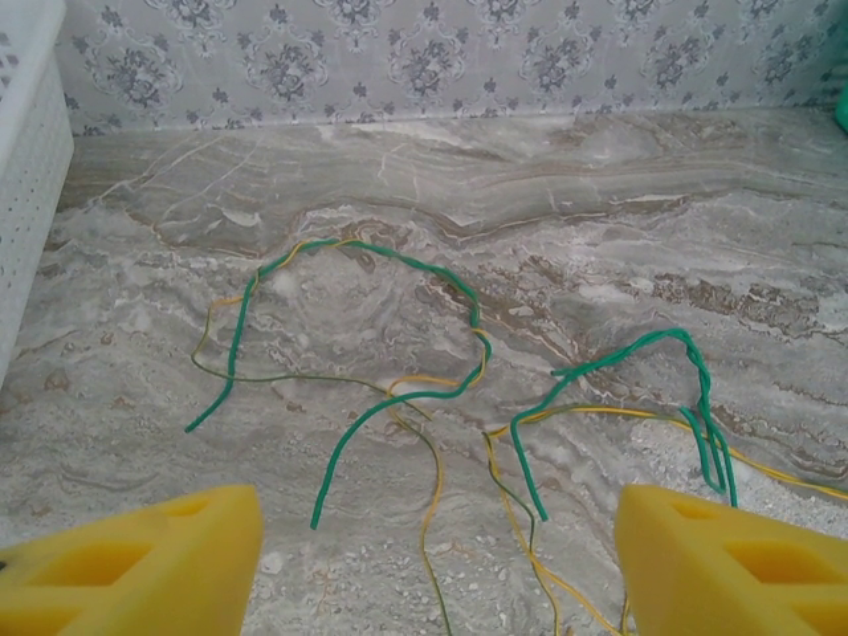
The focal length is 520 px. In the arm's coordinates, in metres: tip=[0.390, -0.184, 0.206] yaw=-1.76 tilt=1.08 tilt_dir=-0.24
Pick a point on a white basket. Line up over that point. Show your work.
White basket: at (36, 145)
Going straight down, the gripper lands at: (403, 624)
Gap right in the image: about -0.235 m
Gap up in the image: about 0.242 m
Image right, in the arm's axes = (cos(yaw), sin(yaw)) = (cos(-1.76), sin(-1.76)) = (-0.188, -0.982)
Image up, in the arm's axes = (-sin(yaw), cos(yaw)) = (0.982, -0.188)
Move = gap right * image right + gap up * image up = -0.235 * (-0.188, -0.982) + 0.242 * (0.982, -0.188) = (0.282, 0.185) m
Target = tip + move = (0.390, -0.184) + (0.282, 0.185) = (0.672, 0.001) m
Distance to move = sqrt(0.282^2 + 0.185^2) = 0.337 m
Lined up to begin with (within 0.02 m)? 0.337 >= 0.02, so no
